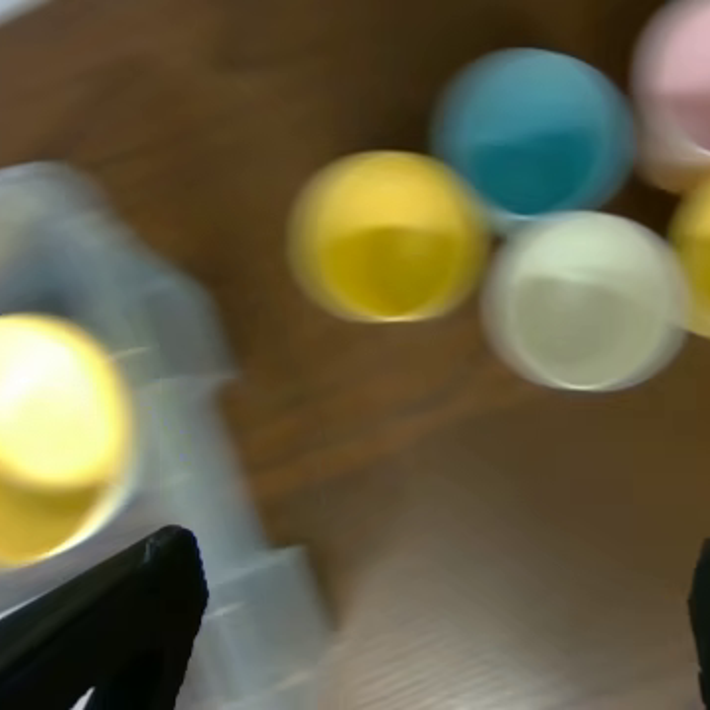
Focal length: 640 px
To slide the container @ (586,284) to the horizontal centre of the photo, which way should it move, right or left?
left
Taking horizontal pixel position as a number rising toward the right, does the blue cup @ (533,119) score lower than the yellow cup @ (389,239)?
no
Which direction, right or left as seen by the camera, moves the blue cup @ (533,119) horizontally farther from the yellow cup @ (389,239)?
right
